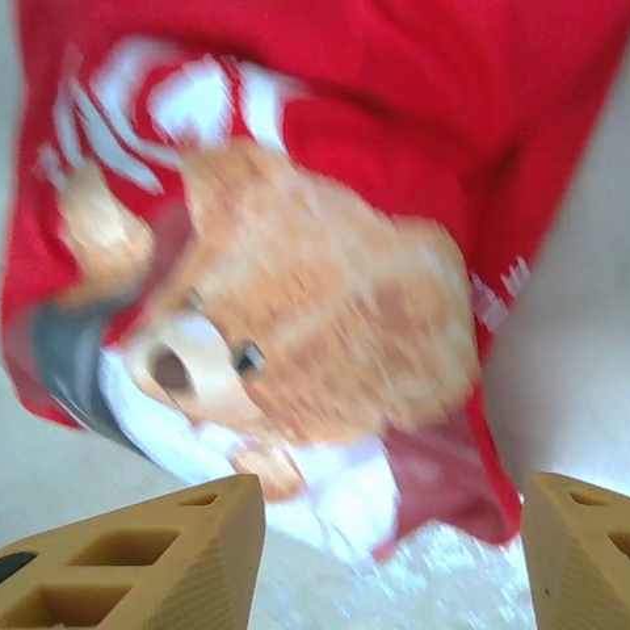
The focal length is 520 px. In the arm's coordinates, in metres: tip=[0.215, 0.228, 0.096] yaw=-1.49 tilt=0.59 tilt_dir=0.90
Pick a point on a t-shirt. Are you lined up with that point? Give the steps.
T-shirt: at (460, 458)
Where the gripper would land: (466, 434)
Offset right in the image ~ -0.004 m
Offset up in the image ~ -0.009 m
Image right, in the arm's axes = (cos(yaw), sin(yaw)) = (cos(-1.49), sin(-1.49)) = (0.081, -0.997)
Image up, in the arm's axes = (-sin(yaw), cos(yaw)) = (0.997, 0.081)
Move = offset right * image right + offset up * image up = -0.004 * (0.081, -0.997) + (-0.009) * (0.997, 0.081) = (-0.009, 0.003) m
Goal = tip + move = (0.215, 0.228) + (-0.009, 0.003) = (0.206, 0.231) m
Length of the move = sqrt((-0.009)**2 + 0.003**2) = 0.009 m
Lined up (within 0.02 m)? 0.009 < 0.02, so yes
